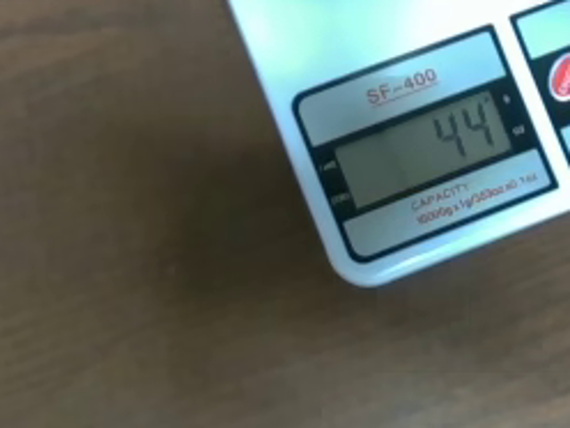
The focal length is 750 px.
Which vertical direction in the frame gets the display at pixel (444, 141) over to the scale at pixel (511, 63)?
up

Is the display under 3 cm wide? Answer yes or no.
yes

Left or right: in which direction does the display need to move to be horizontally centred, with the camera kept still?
left

